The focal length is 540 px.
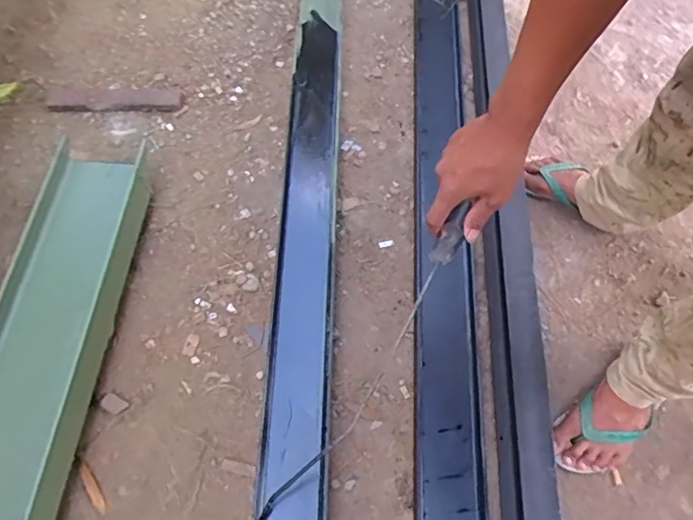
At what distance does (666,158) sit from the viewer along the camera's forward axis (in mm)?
764

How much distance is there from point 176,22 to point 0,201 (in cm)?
57.3

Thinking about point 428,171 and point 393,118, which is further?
point 393,118

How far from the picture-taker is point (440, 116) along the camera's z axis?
3.703ft

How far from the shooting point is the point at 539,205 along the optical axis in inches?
40.70

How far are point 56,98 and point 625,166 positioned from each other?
3.718 feet

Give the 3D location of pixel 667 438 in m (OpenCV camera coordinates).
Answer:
(0.515, 0.286, 0.848)

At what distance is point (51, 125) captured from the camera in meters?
1.134

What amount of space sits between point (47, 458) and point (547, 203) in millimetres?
953

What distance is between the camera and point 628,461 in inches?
33.11

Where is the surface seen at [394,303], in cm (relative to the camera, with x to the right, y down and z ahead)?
(8.7, 7.7, 95.9)

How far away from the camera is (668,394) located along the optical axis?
767 mm

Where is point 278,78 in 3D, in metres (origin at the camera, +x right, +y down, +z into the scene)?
(-0.153, -0.410, 1.220)

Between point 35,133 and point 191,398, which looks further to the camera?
point 35,133

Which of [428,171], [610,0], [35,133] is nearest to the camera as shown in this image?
[610,0]

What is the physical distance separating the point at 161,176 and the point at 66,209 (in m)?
0.231

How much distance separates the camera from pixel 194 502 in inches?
32.09

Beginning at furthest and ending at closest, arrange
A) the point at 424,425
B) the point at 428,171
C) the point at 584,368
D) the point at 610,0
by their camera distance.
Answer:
the point at 428,171 > the point at 584,368 > the point at 424,425 > the point at 610,0

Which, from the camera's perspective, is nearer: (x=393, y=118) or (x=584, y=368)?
(x=584, y=368)

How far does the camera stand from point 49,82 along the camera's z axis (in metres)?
1.191

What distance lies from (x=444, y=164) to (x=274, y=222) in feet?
1.698

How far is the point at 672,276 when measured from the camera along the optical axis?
0.974m

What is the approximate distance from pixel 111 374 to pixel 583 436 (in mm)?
764
